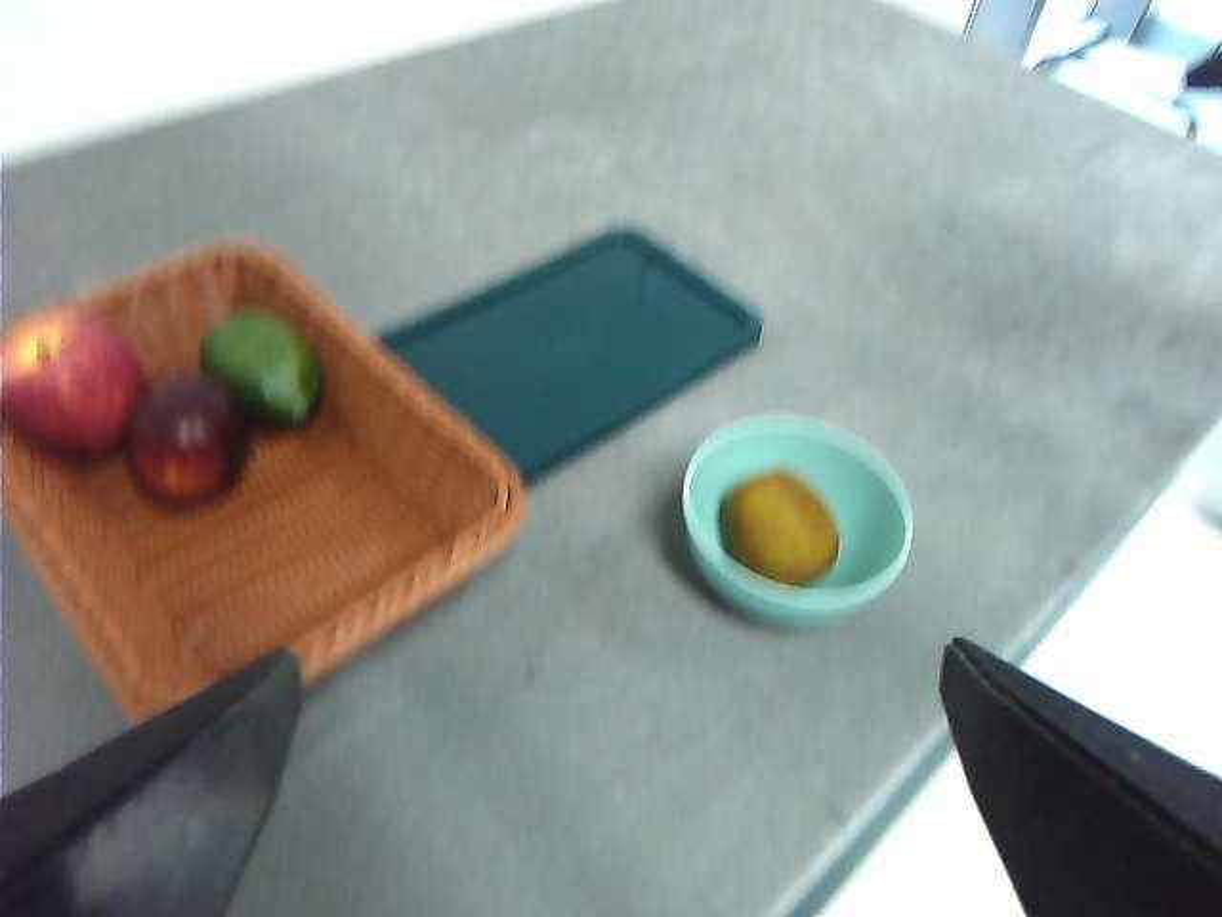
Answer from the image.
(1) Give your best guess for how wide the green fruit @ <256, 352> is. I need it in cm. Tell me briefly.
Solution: I'd say 4.9cm.
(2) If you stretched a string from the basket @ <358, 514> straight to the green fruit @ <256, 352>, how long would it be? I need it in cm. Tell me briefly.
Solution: Approximately 10.7cm.
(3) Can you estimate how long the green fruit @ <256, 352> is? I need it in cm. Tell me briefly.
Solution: I make the green fruit @ <256, 352> about 7.3cm.
